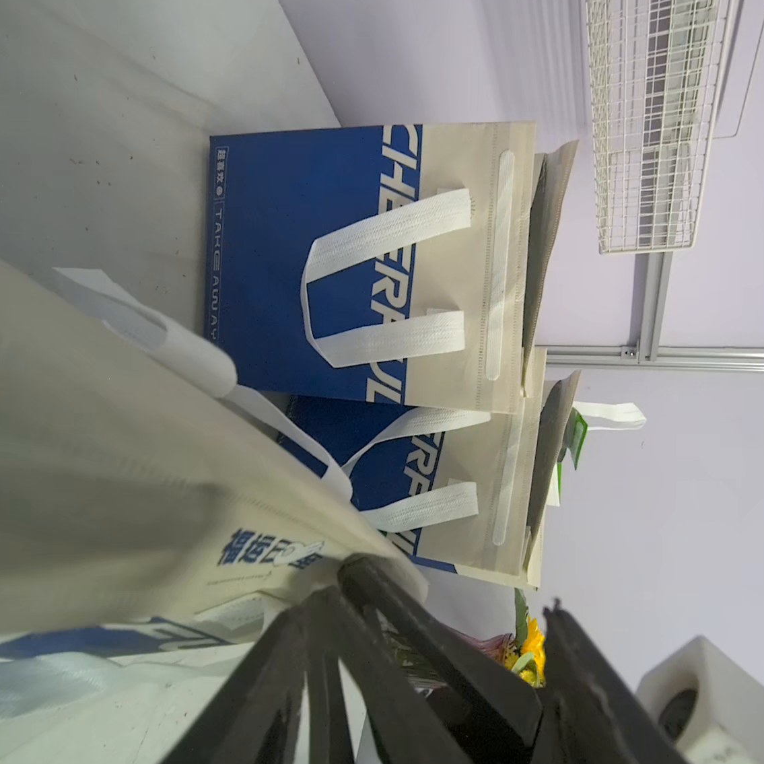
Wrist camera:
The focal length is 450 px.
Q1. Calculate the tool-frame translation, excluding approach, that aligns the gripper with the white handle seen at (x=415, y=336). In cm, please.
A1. 0.9cm left, 2.7cm down

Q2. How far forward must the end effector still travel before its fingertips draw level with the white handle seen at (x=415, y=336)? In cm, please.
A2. 22.7cm

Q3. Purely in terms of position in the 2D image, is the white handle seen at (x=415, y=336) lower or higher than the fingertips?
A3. higher

